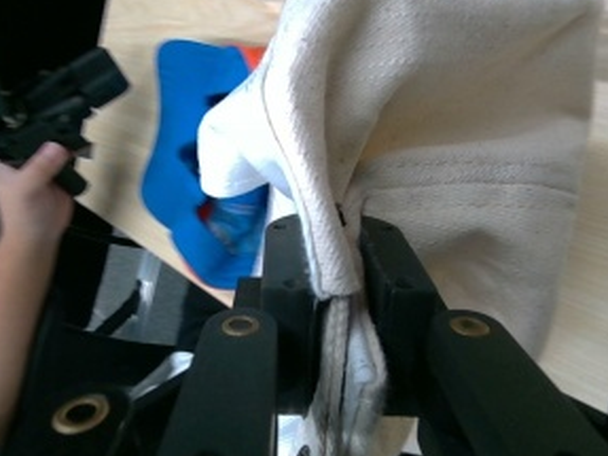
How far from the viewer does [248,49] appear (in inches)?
12.45

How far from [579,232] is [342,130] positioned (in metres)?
0.181

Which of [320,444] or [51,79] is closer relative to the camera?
[320,444]

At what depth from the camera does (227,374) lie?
61mm

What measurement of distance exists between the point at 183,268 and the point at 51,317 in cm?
19.5

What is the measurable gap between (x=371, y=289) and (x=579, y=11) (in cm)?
10.3

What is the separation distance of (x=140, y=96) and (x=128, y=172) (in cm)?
8.3

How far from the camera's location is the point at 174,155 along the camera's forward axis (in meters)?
0.416

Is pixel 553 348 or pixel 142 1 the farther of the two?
pixel 142 1

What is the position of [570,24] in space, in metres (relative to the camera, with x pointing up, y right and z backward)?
(0.056, 0.074, -0.128)

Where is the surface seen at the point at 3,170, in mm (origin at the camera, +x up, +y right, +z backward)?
(51, -266, -396)

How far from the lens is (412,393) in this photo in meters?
0.079

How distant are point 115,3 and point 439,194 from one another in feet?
1.761

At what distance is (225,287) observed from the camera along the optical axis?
352 millimetres

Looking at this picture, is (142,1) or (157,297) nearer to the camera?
(142,1)

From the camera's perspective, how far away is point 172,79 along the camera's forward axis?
1.355ft

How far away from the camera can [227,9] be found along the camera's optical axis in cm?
40.0

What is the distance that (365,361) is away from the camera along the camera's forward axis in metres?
0.074

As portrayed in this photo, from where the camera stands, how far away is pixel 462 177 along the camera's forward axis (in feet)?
0.438

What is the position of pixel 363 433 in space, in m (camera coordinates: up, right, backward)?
(-0.033, 0.009, -0.074)

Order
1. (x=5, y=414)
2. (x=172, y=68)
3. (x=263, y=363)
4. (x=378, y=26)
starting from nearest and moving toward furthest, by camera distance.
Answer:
1. (x=263, y=363)
2. (x=378, y=26)
3. (x=172, y=68)
4. (x=5, y=414)

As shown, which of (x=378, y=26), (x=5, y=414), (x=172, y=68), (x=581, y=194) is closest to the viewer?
(x=378, y=26)

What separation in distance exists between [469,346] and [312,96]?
0.169 feet
